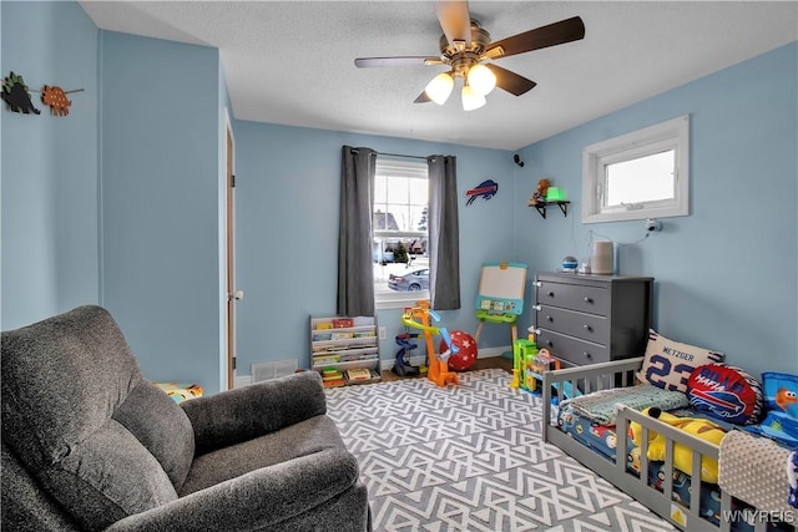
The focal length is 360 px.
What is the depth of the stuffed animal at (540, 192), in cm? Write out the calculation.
Edges: (547, 178), (535, 203)
Actual size ≈ 28.4 cm
Apparent size = sqrt((547 - 535)^2 + (203 - 178)^2) = 28 px
Distance from the camera = focal length * actual size / apparent size = 360 * 28.4 / 28 = 365.1 cm
